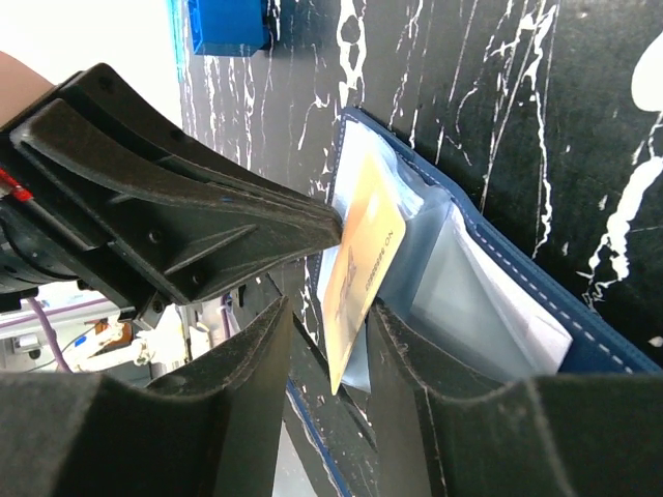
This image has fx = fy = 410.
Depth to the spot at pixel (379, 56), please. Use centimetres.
From the viewpoint of this photo, the spot at pixel (379, 56) is 15.5 centimetres away.
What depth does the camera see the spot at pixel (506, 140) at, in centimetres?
The distance from the camera to the spot at pixel (506, 140) is 10.9 centimetres.
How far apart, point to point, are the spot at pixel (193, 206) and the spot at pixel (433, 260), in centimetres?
As the crow flies, the spot at pixel (193, 206) to the spot at pixel (433, 260) is 9.4 centimetres.
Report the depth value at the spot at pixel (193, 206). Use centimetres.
From the lens, the spot at pixel (193, 206) is about 15.9 centimetres away.
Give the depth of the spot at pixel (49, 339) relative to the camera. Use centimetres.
Looking through the camera, the spot at pixel (49, 339) is about 41.9 centimetres away.
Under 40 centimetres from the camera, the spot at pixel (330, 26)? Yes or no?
yes
